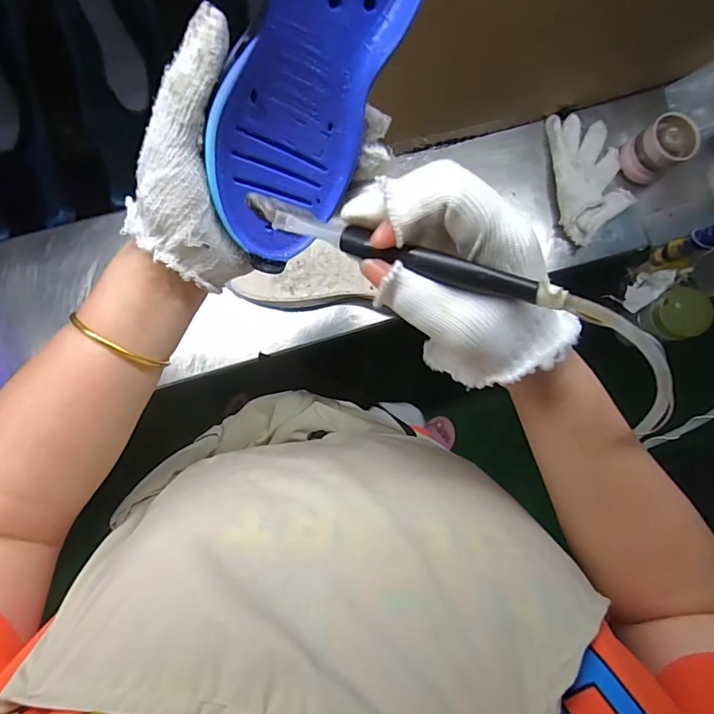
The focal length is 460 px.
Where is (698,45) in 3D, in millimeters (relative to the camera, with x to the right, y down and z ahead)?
(435, -396, 582)

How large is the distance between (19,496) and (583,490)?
319 mm

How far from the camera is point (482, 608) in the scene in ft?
0.641

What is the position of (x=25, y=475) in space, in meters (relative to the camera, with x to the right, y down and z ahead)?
(-0.182, 0.065, 0.251)

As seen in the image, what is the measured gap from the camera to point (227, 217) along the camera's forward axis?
262 mm

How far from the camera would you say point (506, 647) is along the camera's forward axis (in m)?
0.182

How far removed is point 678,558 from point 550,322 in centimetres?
16.0

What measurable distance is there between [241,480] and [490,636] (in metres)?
0.151

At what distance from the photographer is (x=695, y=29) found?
567 mm

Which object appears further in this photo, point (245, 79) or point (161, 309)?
point (161, 309)

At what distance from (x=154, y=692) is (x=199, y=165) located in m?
0.233

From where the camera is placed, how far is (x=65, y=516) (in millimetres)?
290

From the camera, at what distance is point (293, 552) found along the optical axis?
0.717 feet

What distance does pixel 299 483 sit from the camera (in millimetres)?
263

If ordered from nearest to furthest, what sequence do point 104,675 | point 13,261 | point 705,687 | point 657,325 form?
1. point 104,675
2. point 705,687
3. point 13,261
4. point 657,325

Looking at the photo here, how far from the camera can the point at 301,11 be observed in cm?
21.0

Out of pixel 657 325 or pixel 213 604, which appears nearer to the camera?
pixel 213 604

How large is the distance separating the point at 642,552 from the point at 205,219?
30.9cm

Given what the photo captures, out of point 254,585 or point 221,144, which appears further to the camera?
point 221,144

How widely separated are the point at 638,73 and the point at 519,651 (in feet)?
2.404

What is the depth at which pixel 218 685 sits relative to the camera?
0.161m

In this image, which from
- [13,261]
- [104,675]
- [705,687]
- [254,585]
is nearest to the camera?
[104,675]

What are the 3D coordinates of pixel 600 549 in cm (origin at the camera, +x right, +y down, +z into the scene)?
(14.4, 11.4, 27.1)
